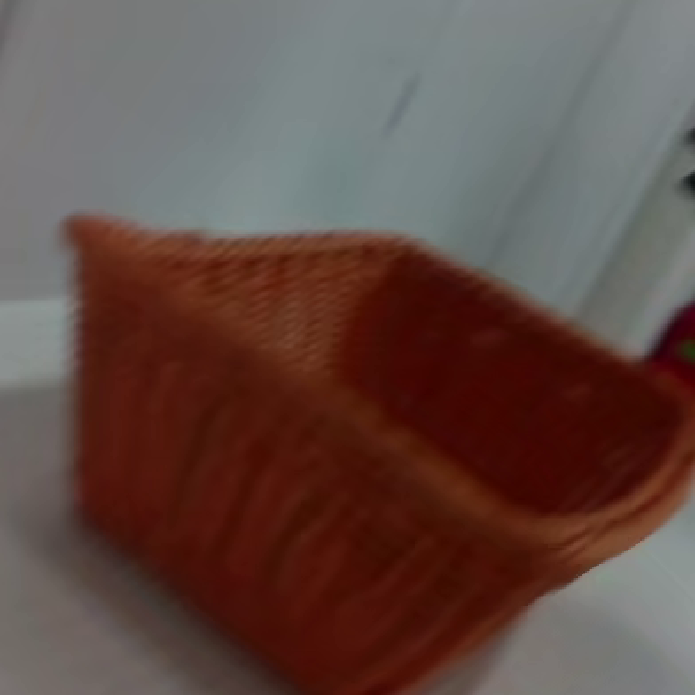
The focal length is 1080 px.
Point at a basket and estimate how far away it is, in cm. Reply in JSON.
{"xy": [355, 460], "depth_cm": 30.5}
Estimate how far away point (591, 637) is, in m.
0.493
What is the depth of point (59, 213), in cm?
56.7
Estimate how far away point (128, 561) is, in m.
0.396
